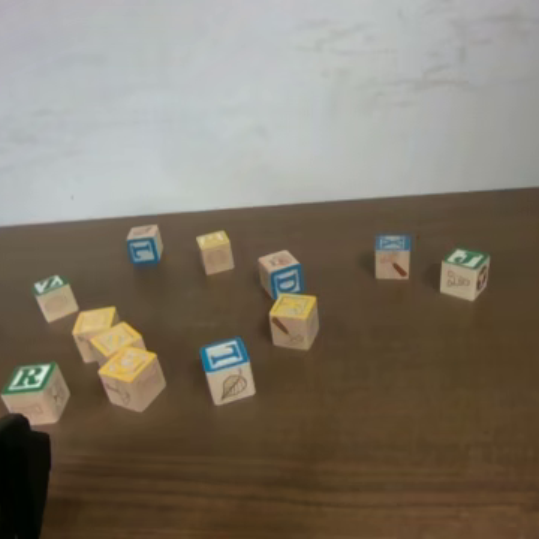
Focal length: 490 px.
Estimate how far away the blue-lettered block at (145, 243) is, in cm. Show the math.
Actual size ~ 4.2 cm
Edges: (145, 226), (145, 264)
Size in the image = 264 - 226 = 38 px
Distance from the camera = focal length * actual size / size in the image = 490 * 4.2 / 38 = 54.2 cm
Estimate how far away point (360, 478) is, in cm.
27.8
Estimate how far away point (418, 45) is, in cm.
53.2
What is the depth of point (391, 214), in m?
0.577
